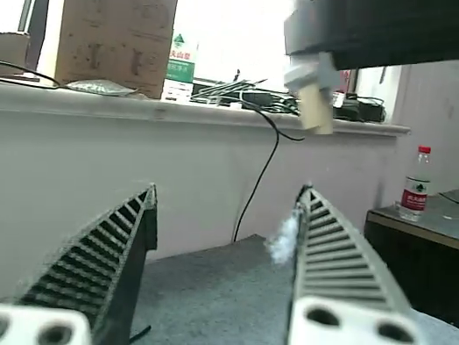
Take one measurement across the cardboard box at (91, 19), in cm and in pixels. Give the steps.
Physical size ≈ 18.9 cm
Edges: (48, 12), (172, 34)
Size in the image = √((172 − 48)² + (34 − 12)²) = 126 px
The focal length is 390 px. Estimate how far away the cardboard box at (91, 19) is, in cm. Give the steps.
Depth = focal length × physical size / size in the image = 390 × 18.9 / 126 = 58.5 cm
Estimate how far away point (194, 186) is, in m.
0.698
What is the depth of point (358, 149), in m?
1.111
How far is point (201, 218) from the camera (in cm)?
72.6
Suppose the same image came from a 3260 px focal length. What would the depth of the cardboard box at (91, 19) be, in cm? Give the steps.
Depth = focal length × physical size / size in the image = 3260 × 18.9 / 126 = 489.0 cm
